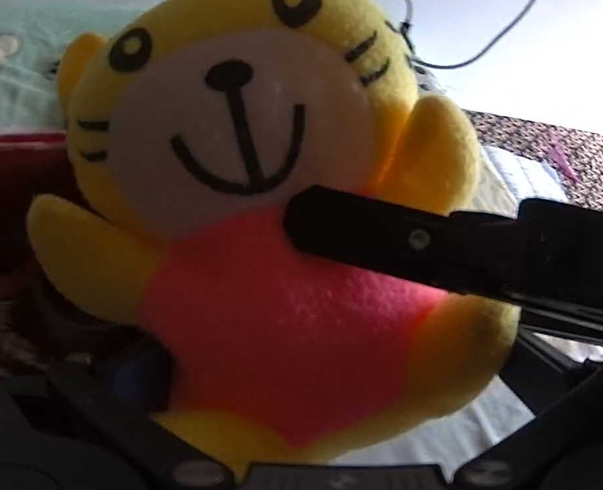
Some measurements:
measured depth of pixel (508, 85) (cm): 93
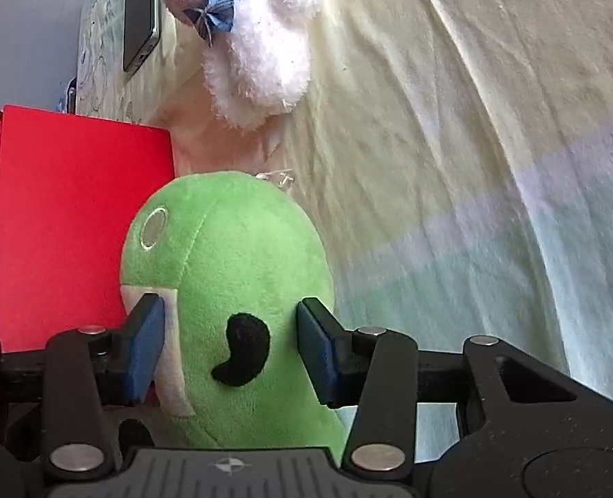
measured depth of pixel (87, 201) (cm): 31
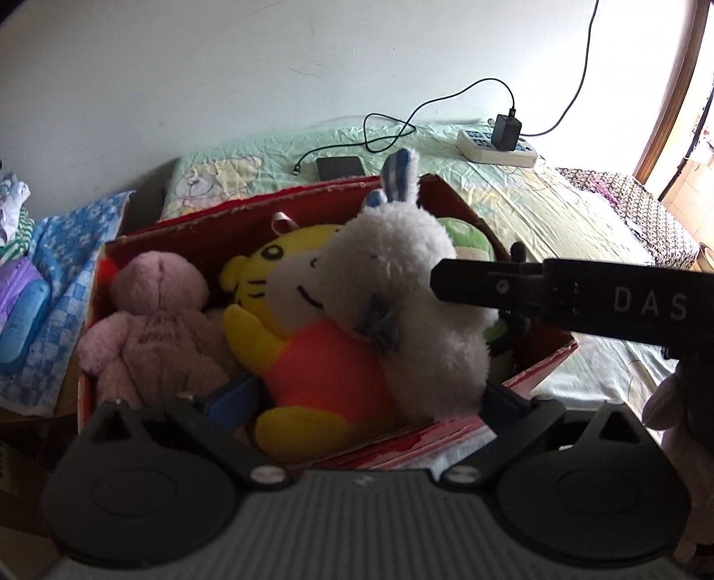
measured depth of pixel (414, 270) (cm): 13
